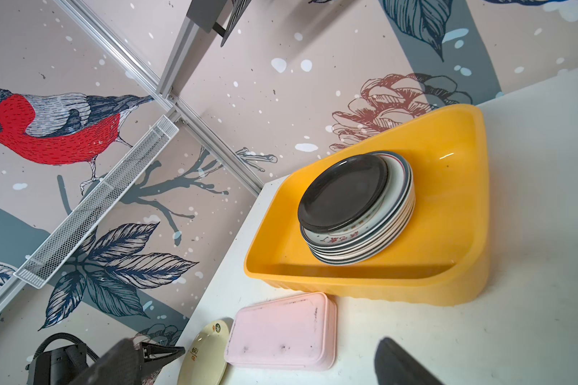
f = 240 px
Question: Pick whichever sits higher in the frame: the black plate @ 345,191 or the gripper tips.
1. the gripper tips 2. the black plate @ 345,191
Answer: 2

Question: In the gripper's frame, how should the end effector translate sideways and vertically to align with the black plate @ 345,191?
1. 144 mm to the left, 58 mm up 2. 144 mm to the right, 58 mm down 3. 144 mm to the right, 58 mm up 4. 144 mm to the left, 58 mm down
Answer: 2

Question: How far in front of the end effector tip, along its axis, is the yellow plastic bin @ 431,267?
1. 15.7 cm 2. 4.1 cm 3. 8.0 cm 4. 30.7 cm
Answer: 1

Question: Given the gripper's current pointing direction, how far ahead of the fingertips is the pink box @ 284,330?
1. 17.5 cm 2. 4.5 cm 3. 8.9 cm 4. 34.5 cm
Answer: 1

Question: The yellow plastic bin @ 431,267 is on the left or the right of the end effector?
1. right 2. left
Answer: 1

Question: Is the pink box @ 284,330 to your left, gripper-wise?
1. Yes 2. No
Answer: 2

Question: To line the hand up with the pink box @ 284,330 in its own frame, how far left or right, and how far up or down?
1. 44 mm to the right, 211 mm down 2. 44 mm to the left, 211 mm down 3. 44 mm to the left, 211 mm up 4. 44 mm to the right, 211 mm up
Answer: 1

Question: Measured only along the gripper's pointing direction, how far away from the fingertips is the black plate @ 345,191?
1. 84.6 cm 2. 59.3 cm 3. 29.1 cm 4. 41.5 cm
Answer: 3

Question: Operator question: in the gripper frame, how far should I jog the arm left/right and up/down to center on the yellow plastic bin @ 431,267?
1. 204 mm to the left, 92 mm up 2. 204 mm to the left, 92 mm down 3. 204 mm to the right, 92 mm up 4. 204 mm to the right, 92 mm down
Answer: 4

